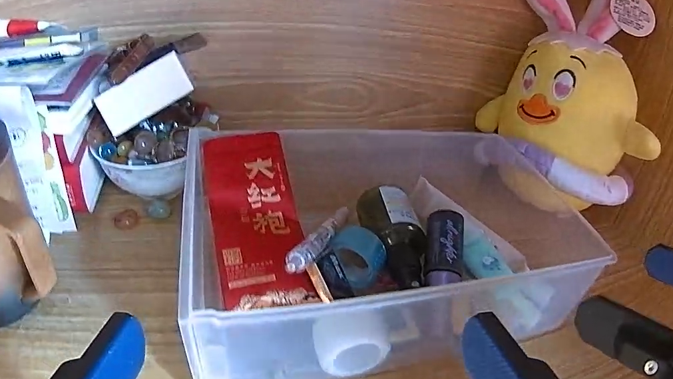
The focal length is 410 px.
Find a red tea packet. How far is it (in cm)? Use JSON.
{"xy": [246, 180], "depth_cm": 26.4}
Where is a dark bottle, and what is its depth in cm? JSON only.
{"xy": [383, 210], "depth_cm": 27.8}
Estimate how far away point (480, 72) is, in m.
0.403
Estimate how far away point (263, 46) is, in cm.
35.0
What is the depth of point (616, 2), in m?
0.283
